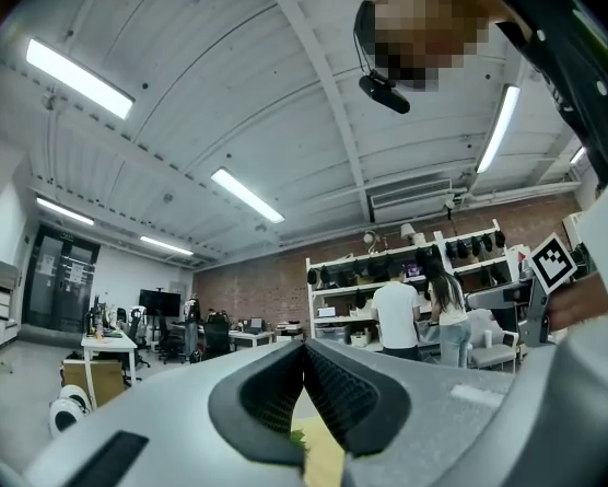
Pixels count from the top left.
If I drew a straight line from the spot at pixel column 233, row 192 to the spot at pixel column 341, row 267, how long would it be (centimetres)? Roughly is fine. 191
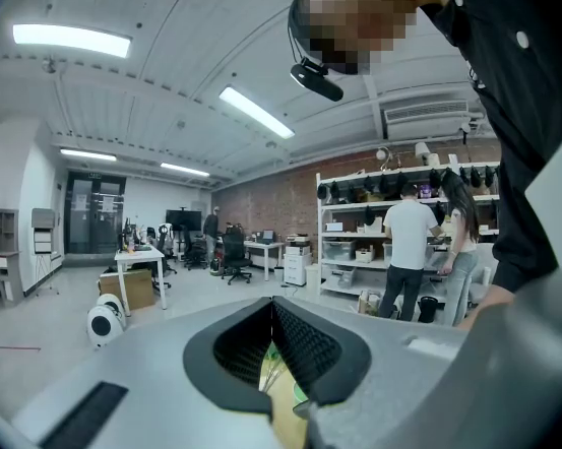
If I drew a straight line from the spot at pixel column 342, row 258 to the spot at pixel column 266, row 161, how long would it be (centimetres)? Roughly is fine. 312
